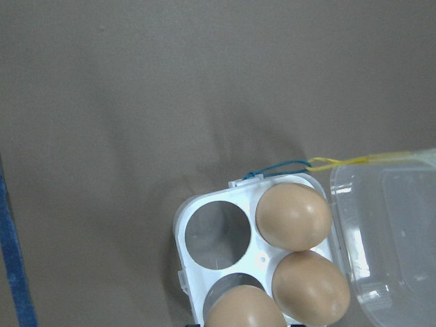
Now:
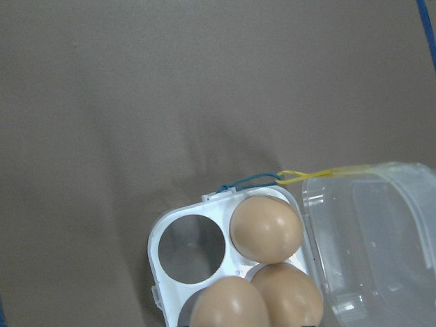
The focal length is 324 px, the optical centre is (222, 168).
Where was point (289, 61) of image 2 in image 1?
[316, 47]
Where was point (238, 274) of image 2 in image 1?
[263, 261]
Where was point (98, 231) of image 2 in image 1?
[123, 215]
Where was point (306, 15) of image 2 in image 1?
[334, 0]
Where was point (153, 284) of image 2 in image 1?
[180, 269]
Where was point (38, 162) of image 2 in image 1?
[66, 145]
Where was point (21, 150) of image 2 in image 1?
[49, 134]
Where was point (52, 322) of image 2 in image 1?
[79, 304]
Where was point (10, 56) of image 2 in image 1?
[38, 39]
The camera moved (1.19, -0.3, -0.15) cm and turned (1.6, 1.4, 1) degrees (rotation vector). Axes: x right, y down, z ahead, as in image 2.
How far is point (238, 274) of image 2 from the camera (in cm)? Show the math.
In image 1: (263, 261)
Lens distortion: small
With the camera's turn undone = (263, 261) rotated by (-1.6, -1.4, -1) degrees = (257, 270)
Shift in x = 257 − 238 = 19 px
Pixels from centre = 257 − 222 = 35 px
Depth = (focal length × move right − pixels from centre × move ahead) / shift = (324 × 1.19 − 35 × (-0.15)) / 19 = (385.56 − (-5.25)) / 19 = 390.81 / 19 = 20.6 cm
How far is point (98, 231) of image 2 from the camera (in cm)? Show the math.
In image 1: (123, 215)
Lens distortion: small
With the camera's turn undone = (123, 215) rotated by (-1.6, -1.4, -1) degrees = (115, 226)
Shift in x = 115 − 98 = 17 px
Pixels from centre = 115 − 222 = -107 px
Depth = (focal length × move right − pixels from centre × move ahead) / shift = (324 × 1.19 − (-107) × (-0.15)) / 17 = (385.56 − 16.05) / 17 = 369.51 / 17 = 21.7 cm
